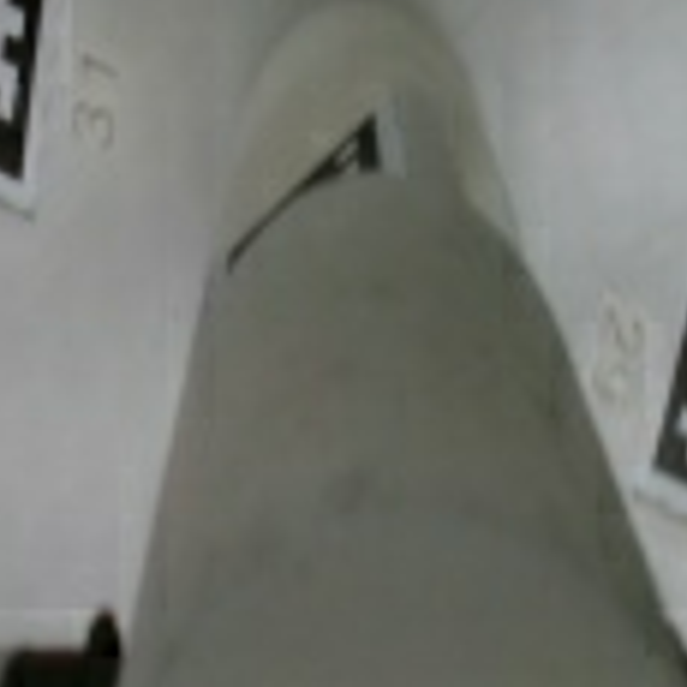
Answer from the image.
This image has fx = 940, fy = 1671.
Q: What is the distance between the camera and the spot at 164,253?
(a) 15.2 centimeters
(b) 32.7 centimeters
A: (a)
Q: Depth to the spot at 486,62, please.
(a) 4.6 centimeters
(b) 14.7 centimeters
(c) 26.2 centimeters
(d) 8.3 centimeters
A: (b)
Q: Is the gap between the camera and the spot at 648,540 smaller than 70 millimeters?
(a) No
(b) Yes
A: (a)
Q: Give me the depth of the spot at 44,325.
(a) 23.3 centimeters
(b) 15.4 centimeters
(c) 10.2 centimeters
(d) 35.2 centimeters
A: (b)
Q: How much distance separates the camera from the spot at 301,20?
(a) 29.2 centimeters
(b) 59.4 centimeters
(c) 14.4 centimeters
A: (c)
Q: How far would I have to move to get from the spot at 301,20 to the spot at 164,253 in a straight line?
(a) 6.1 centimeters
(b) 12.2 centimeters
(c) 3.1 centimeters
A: (c)
